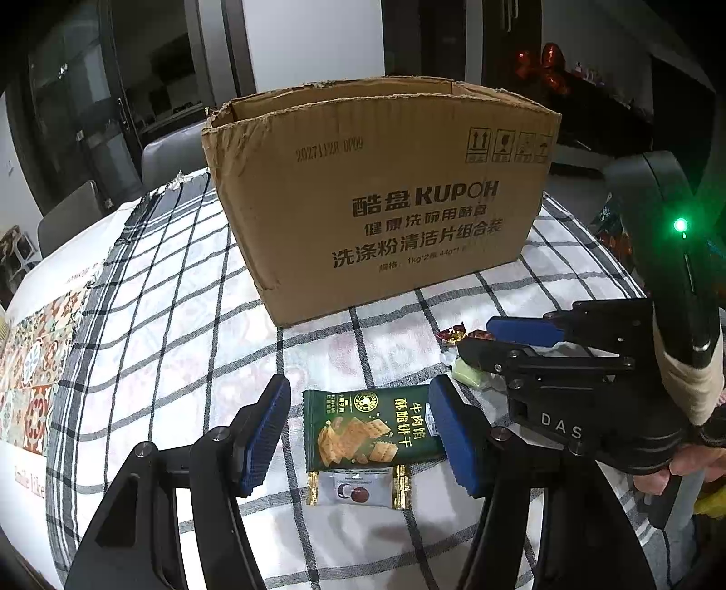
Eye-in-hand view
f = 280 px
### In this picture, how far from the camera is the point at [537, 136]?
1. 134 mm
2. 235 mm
1.

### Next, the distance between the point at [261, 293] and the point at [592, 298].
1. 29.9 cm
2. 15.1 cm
1.

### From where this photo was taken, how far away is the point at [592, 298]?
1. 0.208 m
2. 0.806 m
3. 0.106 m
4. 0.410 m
1.

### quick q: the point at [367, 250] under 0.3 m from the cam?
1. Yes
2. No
1.

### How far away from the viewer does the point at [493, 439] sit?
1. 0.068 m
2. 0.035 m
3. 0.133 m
1.

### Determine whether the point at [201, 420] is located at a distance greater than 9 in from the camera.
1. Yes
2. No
2.

